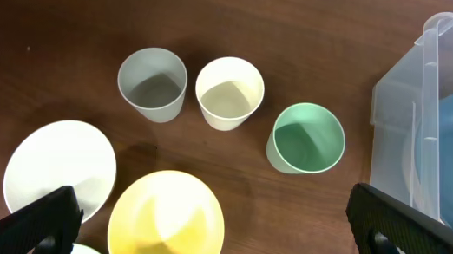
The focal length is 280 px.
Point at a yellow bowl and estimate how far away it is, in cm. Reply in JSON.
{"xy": [167, 218], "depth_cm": 33.4}
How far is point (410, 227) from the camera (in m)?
0.067
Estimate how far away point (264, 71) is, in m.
0.422
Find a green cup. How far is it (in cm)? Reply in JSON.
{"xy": [305, 146], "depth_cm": 37.2}
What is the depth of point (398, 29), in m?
0.465
